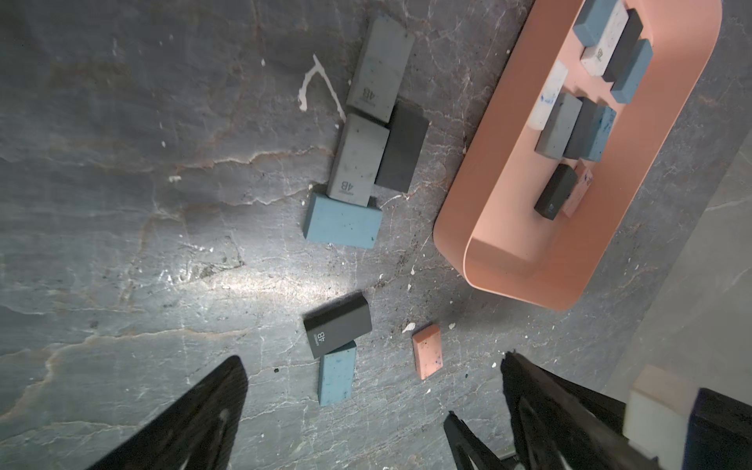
Input: Toward the dark block @ (408, 124): must the dark eraser @ (562, 181) shift left or right in the frame?
Output: Left
Input: Is the gripper to the right of the blue eraser @ (340, 222)?
Output: Yes
Input: In the image, is the blue eraser @ (340, 222) up or down from the dark block @ (408, 124)?
Output: Down
Input: Answer farther or closer: relative to the camera, which way must the dark block @ (408, 124) move to reach the dark eraser @ (562, 181)?
Output: Farther
Input: Does sliding the dark eraser @ (562, 181) across to the blue eraser @ (340, 222) bring it closer to the camera or take it farther from the camera?
Output: Closer
